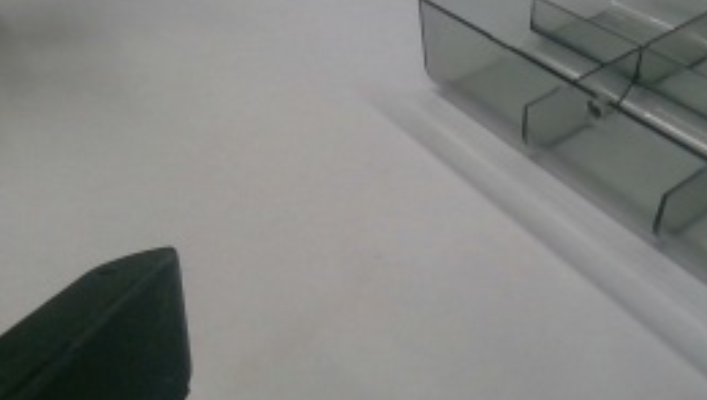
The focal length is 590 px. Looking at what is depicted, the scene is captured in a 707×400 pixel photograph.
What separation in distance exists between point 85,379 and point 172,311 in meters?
0.020

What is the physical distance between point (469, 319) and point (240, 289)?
0.242 ft

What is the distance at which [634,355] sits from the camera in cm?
15.6

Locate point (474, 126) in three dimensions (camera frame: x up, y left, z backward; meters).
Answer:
(0.030, -0.050, -0.241)

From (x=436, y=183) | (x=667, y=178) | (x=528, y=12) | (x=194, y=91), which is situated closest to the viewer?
(x=667, y=178)

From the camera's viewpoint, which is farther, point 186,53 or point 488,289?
point 186,53

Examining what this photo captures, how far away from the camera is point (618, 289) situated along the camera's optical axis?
17.3 cm

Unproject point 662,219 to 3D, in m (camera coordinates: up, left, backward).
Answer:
(-0.006, -0.092, -0.170)

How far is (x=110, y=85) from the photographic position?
301 millimetres

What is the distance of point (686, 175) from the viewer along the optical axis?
15.4cm

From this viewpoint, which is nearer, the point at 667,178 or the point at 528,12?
the point at 667,178

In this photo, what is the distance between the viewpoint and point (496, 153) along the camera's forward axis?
0.227 meters

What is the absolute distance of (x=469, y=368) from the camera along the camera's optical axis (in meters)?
0.161

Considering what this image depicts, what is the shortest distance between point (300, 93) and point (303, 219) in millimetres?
82

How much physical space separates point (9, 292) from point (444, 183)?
15.4 centimetres

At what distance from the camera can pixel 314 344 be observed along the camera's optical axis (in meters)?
0.174

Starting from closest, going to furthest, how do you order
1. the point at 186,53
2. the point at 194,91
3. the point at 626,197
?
1. the point at 626,197
2. the point at 194,91
3. the point at 186,53

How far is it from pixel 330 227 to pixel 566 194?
0.085 m

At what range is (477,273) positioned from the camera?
18.5 centimetres

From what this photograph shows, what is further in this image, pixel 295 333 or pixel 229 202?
pixel 229 202

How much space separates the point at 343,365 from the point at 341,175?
8.3 centimetres

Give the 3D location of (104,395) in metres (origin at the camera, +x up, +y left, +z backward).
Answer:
(-0.023, 0.029, -0.071)

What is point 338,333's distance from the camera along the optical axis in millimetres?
176
